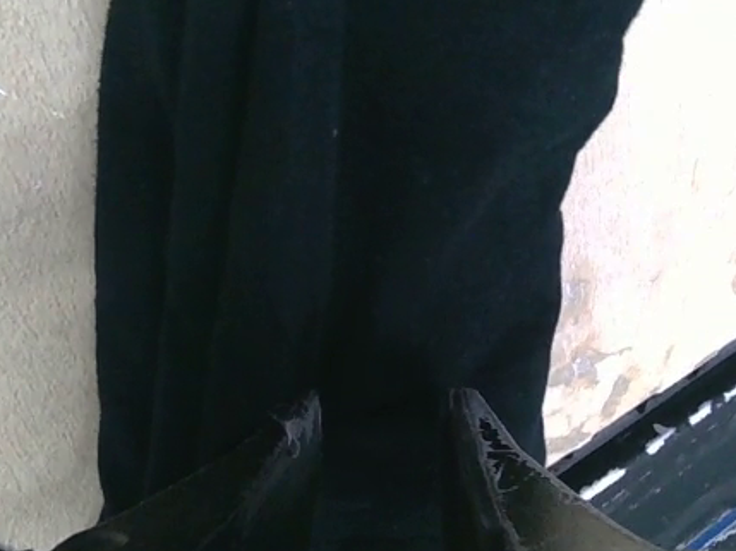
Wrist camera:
Give me the depth of the fabric at column 373, row 9.
(A) 2.9 centimetres
(B) 12.3 centimetres
(C) 6.0 centimetres
=> B
Sighting down the gripper, is the fabric at column 373, row 9 within 3 centimetres of that line?
(A) Yes
(B) No
=> B
